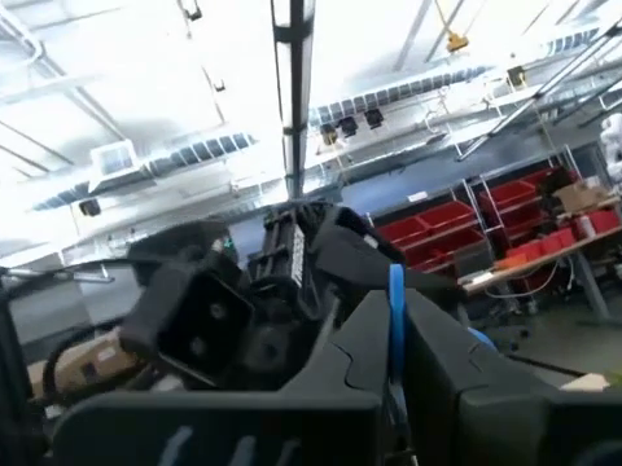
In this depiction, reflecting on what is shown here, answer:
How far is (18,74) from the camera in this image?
279.4 centimetres

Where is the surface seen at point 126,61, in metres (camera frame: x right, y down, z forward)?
(-1.255, -1.175, 2.970)

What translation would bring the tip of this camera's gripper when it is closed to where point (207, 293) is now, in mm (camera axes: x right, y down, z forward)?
(-69, 10, 98)

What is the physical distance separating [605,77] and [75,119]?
5.452 metres

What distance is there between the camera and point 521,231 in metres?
3.745

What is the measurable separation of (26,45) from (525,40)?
4213mm

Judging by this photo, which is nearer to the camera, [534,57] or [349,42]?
[349,42]

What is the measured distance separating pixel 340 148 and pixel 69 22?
8.865ft

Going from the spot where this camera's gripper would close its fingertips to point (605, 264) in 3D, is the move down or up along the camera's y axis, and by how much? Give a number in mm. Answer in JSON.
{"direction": "down", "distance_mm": 246}

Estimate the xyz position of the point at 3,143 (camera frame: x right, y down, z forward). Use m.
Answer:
(-2.271, -0.667, 3.282)

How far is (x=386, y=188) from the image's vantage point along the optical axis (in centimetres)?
485.0

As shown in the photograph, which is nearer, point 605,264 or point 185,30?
point 185,30

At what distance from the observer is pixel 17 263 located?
419.3 centimetres

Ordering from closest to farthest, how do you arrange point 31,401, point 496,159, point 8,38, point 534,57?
point 31,401
point 8,38
point 534,57
point 496,159

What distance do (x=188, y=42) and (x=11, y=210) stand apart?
2.202 metres

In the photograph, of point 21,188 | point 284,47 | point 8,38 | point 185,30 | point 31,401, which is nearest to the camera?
point 31,401

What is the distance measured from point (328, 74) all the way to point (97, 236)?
2.758 metres

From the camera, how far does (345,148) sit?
461.3 cm

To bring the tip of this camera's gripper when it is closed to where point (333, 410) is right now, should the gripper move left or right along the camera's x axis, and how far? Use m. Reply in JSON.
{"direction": "left", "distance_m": 0.018}

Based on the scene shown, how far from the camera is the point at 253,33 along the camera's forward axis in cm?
301.1

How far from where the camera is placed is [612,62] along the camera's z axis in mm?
4522

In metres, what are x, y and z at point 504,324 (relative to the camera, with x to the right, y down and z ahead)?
(1.741, 0.820, 3.619)

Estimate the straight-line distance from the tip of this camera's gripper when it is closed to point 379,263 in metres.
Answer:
0.080

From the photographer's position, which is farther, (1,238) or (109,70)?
(1,238)

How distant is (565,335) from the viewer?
121.86 inches

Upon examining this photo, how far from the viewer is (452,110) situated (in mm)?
4592

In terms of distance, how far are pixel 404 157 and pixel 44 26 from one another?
3.499 metres
